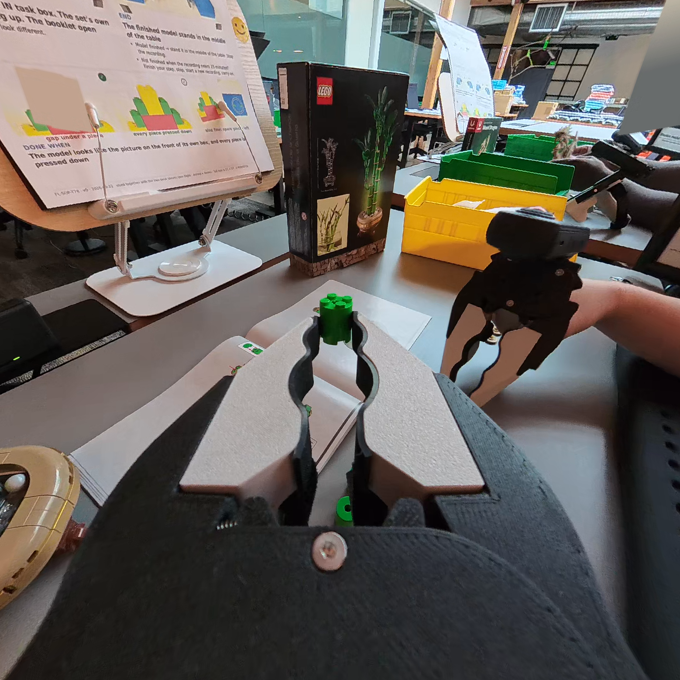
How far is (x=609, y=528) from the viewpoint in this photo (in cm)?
22.6

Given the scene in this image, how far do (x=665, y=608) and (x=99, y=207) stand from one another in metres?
0.528

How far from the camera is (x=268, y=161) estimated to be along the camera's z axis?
43.9 centimetres

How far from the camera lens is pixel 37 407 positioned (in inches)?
10.80

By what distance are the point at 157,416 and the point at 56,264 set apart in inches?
91.14

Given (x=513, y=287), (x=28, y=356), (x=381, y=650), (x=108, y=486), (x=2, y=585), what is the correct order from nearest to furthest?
(x=381, y=650)
(x=2, y=585)
(x=108, y=486)
(x=513, y=287)
(x=28, y=356)

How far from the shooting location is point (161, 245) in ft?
6.655

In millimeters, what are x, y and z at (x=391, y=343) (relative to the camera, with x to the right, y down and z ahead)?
(19, 1, 110)

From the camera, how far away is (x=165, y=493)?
0.062 metres

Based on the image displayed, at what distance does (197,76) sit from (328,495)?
47.9 cm

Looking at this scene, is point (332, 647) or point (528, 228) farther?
point (528, 228)

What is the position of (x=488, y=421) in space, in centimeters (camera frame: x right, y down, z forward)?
(3.9, 2.2, 7.8)

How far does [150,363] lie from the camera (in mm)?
326

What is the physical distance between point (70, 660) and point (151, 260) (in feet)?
1.850

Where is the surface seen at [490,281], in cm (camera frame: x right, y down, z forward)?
(14.1, -5.5, 28.0)

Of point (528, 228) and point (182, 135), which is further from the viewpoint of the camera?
point (182, 135)

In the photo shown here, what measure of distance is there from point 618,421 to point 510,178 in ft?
2.044

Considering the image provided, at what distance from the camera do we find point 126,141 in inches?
12.17

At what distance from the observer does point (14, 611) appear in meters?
0.170

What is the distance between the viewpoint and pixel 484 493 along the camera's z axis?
0.205ft

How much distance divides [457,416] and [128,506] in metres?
0.078

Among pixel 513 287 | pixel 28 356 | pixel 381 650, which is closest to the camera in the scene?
pixel 381 650

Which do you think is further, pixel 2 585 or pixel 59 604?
pixel 2 585
